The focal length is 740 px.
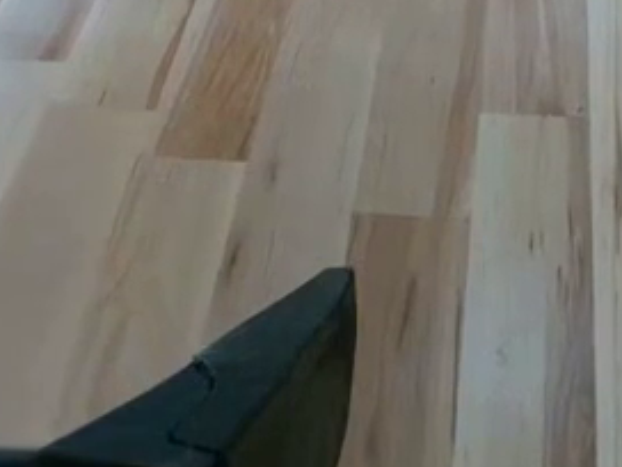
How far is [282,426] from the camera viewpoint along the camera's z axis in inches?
2.83

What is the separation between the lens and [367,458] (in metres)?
0.234

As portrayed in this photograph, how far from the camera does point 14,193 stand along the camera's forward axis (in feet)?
0.998

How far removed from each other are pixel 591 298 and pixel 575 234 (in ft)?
0.082

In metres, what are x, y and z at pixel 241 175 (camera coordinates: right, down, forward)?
(-0.025, -0.023, 0.291)

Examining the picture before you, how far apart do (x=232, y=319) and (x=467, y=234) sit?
86mm

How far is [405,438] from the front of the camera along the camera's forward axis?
0.768 ft

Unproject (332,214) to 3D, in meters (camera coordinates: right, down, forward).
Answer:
(0.009, -0.007, 0.276)

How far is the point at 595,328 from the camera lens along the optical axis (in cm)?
23.8

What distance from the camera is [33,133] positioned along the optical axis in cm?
31.7

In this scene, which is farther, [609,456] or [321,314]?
[609,456]

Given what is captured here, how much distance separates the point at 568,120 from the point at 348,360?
21.0 centimetres

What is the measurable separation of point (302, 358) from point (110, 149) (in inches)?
9.66

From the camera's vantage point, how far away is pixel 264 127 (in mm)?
300

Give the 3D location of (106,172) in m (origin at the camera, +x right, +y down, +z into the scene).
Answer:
(-0.077, -0.024, 0.301)

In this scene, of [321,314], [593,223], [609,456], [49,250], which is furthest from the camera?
[49,250]

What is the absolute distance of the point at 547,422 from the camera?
0.747ft

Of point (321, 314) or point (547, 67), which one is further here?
point (547, 67)

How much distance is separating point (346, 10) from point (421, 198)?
0.335 ft

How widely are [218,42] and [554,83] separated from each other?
0.145 meters

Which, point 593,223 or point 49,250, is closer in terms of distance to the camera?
point 593,223

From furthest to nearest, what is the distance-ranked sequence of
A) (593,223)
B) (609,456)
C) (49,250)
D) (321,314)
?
(49,250)
(593,223)
(609,456)
(321,314)

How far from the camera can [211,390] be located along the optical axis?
0.236 ft
